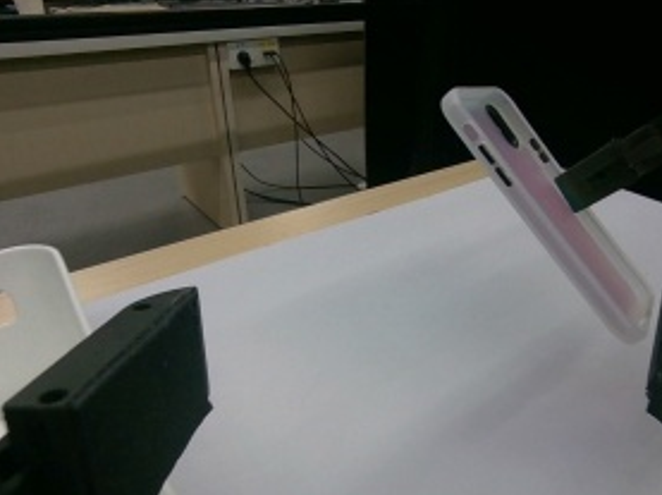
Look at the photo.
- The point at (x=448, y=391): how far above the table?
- The point at (x=448, y=391) is 0.000 m above the table.
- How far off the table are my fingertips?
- The fingertips are 0.172 m off the table.
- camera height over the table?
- The lens's height over the table is 0.238 m.
